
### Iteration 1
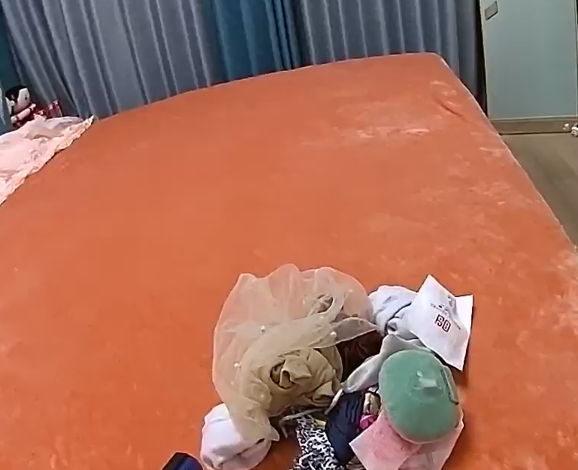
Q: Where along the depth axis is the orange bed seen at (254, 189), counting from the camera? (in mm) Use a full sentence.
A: The depth of the orange bed seen at (254, 189) is 811mm.
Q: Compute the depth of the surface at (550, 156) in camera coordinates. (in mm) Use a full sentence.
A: Seen from the camera, the surface at (550, 156) lies at a depth of 1739mm.
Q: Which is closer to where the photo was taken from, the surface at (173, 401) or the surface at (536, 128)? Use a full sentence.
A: Out of the surface at (173, 401) and the surface at (536, 128), closest to the camera is the surface at (173, 401).
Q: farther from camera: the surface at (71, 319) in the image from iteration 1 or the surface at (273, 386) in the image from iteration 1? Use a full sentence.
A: Of the surface at (71, 319) in the image from iteration 1 and the surface at (273, 386) in the image from iteration 1, the one with the larger depth is the surface at (71, 319) in the image from iteration 1.
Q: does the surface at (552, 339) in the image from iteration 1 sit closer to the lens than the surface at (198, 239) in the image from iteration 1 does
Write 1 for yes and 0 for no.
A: 1

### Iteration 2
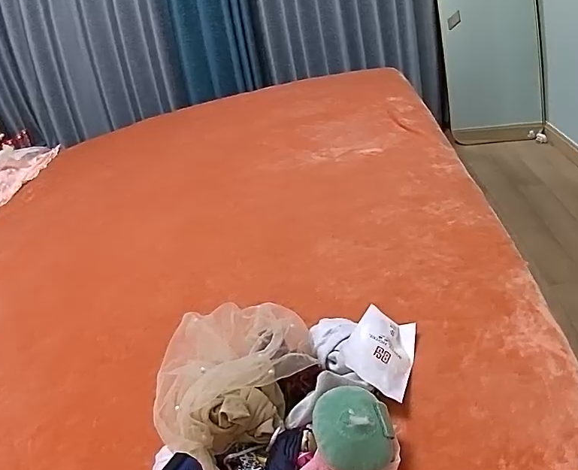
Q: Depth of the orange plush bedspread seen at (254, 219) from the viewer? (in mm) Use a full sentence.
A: Seen from the camera, the orange plush bedspread seen at (254, 219) lies at a depth of 763mm.

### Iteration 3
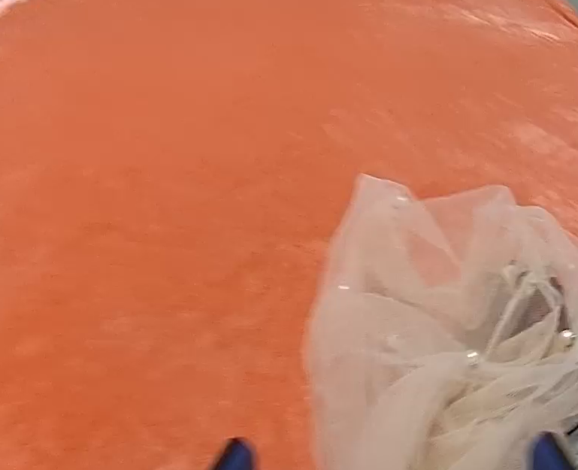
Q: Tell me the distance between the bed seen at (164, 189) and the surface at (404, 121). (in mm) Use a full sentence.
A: The vector from the bed seen at (164, 189) to the surface at (404, 121) has a length of 198mm.

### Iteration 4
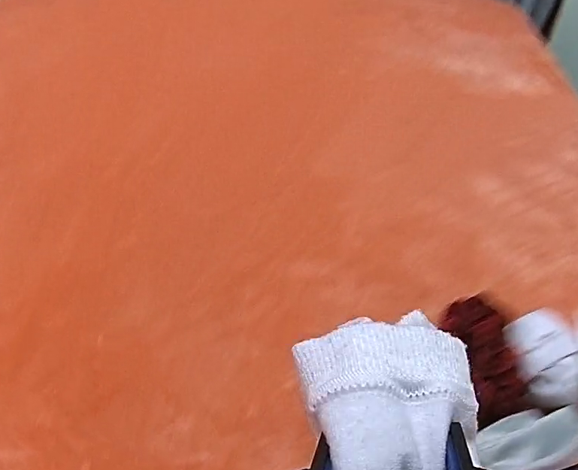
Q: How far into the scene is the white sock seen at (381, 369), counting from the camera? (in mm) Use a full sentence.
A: The z-distance from the camera to the white sock seen at (381, 369) is 108mm.
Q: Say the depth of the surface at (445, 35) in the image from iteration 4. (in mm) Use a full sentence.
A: From the lens, the surface at (445, 35) in the image from iteration 4 is about 795mm away.

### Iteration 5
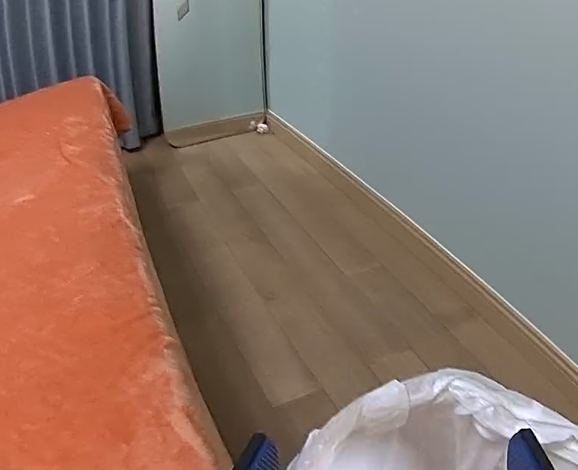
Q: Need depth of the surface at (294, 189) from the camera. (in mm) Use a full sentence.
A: The surface at (294, 189) has a depth from the camera of 1666mm.
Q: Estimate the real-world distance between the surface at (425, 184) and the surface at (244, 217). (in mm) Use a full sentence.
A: The vector from the surface at (425, 184) to the surface at (244, 217) has a length of 587mm.
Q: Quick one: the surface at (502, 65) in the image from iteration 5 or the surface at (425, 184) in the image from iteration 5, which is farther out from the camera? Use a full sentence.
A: Between the surface at (425, 184) in the image from iteration 5 and the surface at (502, 65) in the image from iteration 5, the greater distance from the camera belongs to the surface at (425, 184) in the image from iteration 5.
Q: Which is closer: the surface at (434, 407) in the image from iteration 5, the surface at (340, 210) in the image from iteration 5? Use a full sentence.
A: The nearer to the camera, of the surface at (434, 407) in the image from iteration 5 and the surface at (340, 210) in the image from iteration 5, is the surface at (434, 407) in the image from iteration 5.
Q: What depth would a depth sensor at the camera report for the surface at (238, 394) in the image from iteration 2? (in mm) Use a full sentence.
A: The z-distance from the camera to the surface at (238, 394) in the image from iteration 2 is 358mm.
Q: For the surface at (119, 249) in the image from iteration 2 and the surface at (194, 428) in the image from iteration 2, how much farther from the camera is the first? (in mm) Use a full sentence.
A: The surface at (119, 249) in the image from iteration 2 is farther from the camera than the surface at (194, 428) in the image from iteration 2 by 483mm.
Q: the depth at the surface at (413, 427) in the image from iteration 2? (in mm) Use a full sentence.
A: The depth of the surface at (413, 427) in the image from iteration 2 is 356mm.
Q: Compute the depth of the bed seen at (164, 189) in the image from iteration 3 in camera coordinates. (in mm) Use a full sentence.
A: Looking through the camera, the bed seen at (164, 189) in the image from iteration 3 is about 322mm away.
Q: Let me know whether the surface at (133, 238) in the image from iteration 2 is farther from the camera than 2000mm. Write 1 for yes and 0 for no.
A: 0
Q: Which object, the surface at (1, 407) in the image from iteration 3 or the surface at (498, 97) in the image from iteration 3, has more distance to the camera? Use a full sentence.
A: Comparing the surface at (498, 97) in the image from iteration 3 and the surface at (1, 407) in the image from iteration 3, the more distant object is the surface at (498, 97) in the image from iteration 3.
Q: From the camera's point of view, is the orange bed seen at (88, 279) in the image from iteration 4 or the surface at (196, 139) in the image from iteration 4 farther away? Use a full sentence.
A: Comparing how far the surface at (196, 139) in the image from iteration 4 and the orange bed seen at (88, 279) in the image from iteration 4 are from the camera, the farther is the surface at (196, 139) in the image from iteration 4.
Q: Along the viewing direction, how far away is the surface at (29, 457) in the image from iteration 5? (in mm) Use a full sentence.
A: In camera coordinates, the surface at (29, 457) in the image from iteration 5 has a depth of 319mm.
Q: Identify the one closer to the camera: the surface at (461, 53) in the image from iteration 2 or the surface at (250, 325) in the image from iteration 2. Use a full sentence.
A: From the camera's viewpoint, the closer of the surface at (461, 53) in the image from iteration 2 and the surface at (250, 325) in the image from iteration 2 is the surface at (250, 325) in the image from iteration 2.
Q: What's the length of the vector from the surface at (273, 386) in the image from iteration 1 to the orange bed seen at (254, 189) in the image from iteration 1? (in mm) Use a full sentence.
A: A straight line from the surface at (273, 386) in the image from iteration 1 to the orange bed seen at (254, 189) in the image from iteration 1 would be 509mm long.
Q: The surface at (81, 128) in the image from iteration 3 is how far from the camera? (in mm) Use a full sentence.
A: The depth of the surface at (81, 128) in the image from iteration 3 is 407mm.
